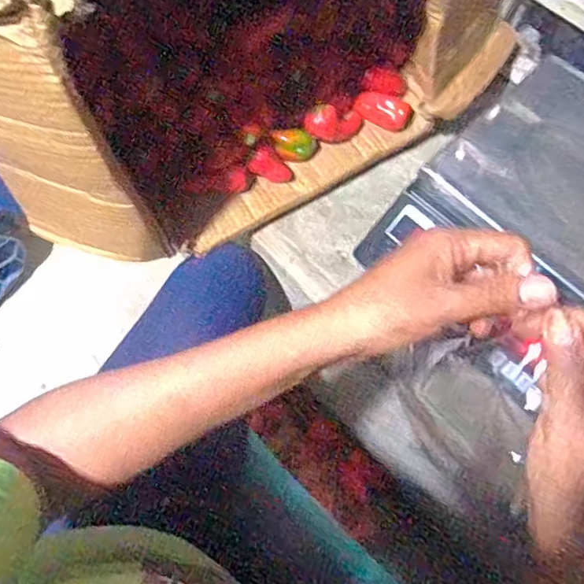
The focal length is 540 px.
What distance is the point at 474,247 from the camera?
1.053 feet

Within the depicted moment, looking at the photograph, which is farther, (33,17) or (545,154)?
(545,154)

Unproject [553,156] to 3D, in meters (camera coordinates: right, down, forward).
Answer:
(0.268, -0.146, 0.580)

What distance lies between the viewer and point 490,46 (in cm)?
66.4

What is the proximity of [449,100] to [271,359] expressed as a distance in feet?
1.48

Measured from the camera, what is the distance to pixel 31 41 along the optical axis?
313 mm

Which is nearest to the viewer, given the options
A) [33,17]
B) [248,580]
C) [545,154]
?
[33,17]

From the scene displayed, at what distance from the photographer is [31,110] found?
377mm

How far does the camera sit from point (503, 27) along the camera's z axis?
66.6 centimetres

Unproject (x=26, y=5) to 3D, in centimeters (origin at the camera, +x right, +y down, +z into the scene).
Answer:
(-16.1, -17.4, 29.2)

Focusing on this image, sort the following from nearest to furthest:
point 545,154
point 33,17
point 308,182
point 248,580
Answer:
point 33,17 < point 248,580 < point 545,154 < point 308,182

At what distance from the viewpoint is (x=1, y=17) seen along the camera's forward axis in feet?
0.97

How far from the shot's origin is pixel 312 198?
65.8cm

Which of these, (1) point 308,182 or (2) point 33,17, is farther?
(1) point 308,182

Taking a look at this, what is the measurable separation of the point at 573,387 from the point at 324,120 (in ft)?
1.36

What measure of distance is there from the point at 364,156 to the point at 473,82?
0.509 feet

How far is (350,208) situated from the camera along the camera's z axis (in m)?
0.67

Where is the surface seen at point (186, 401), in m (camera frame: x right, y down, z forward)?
(-0.067, 0.065, 0.336)

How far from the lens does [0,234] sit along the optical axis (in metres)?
0.93

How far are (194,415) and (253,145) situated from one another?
1.182 ft

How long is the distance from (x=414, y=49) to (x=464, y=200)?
213 millimetres

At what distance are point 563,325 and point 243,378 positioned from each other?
179 mm
